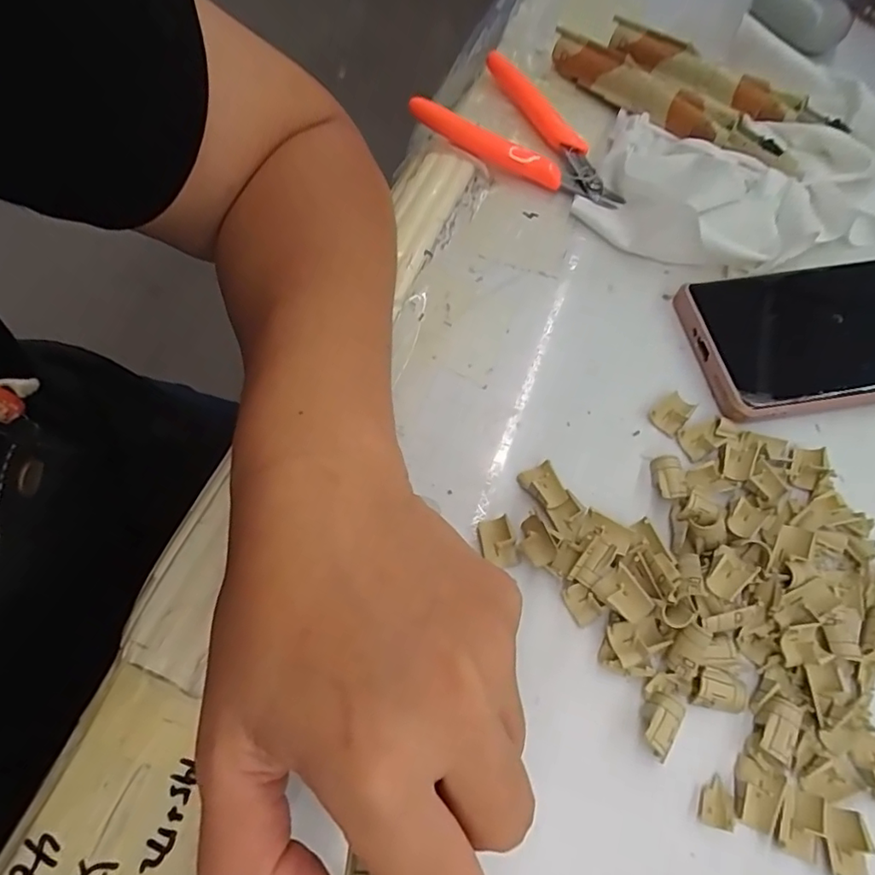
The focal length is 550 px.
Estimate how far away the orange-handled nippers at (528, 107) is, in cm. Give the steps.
Endpoints: (408, 104), (623, 202)
Actual span ≈ 13.3 cm
Apparent span = √((623 - 408)² + (202 - 104)²) = 236 px
Distance = focal length × actual span / apparent span = 550 × 13.3 / 236 = 31.0 cm
